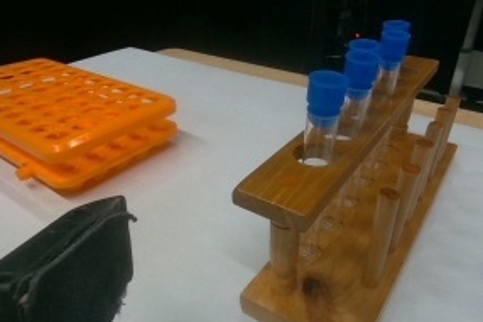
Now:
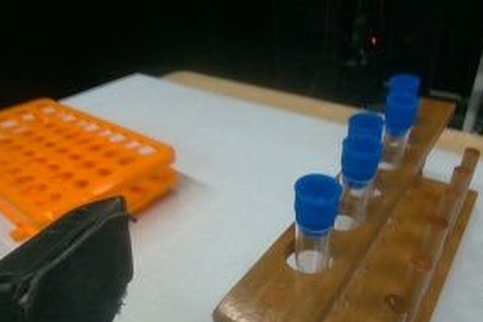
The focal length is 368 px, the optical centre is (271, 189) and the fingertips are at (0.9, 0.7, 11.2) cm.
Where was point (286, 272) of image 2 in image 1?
[295, 165]
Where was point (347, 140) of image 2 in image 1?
[350, 54]
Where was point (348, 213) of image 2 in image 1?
[345, 132]
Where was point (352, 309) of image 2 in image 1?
[345, 230]
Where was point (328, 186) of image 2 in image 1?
[338, 76]
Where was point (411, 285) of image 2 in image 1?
[402, 186]
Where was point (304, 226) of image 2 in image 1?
[315, 113]
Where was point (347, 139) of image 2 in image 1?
[350, 52]
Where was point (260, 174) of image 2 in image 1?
[256, 131]
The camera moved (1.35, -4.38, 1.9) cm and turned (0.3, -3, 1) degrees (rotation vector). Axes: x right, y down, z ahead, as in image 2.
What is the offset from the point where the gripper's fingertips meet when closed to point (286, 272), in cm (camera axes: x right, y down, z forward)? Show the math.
In image 1: (295, 165)
Lens distortion: small
Without the rotation = (295, 165) rotated by (-0.3, 3, -1) degrees = (314, 166)
Shift in y = 166 − 272 = -106 px
Pixels from centre = 166 − 189 = -23 px
Depth = (focal length × move down − pixels from centre × move ahead) ÷ shift = (368 × (-4.38) − (-23) × 1.9) ÷ (-106) = (-1611.84 − (-43.7)) ÷ (-106) = -1568.14 ÷ (-106) = 14.8 cm
Right of the camera = (x − centre x) × depth ÷ focal length = (286 − 271) × 14.8 ÷ 368 = 0.6 cm
Down from the camera = (y − centre y) × depth ÷ focal length = (272 − 189) × 14.8 ÷ 368 = 3.3 cm
Offset = (right, down, depth) − fingertips = (0.6, 3.3, 14.8) − (0.9, 0.7, 11.2) = (-0.3, 2.6, 3.6) cm
Between the fingers? no
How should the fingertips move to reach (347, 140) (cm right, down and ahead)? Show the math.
In image 1: (350, 54)
Lens distortion: small
Without the rotation = (350, 54) rotated by (-0.3, 3, -1) degrees = (368, 53)
Shift in y = 53 − 140 = -87 px
Pixels from centre = 53 − 189 = -136 px
Depth = (focal length × move down − pixels from centre × move ahead) ÷ shift = (368 × (-4.38) − (-136) × 1.9) ÷ (-87) = (-1611.84 − (-258.4)) ÷ (-87) = -1353.44 ÷ (-87) = 15.6 cm
Right of the camera = (x − centre x) × depth ÷ focal length = (347 − 271) × 15.6 ÷ 368 = 3.2 cm
Down from the camera = (y − centre y) × depth ÷ focal length = (140 − 189) × 15.6 ÷ 368 = -2.1 cm
Offset = (right, down, depth) − fingertips = (3.2, -2.1, 15.6) − (0.9, 0.7, 11.2) = (2.3, -2.8, 4.4) cm
Between the fingers? no
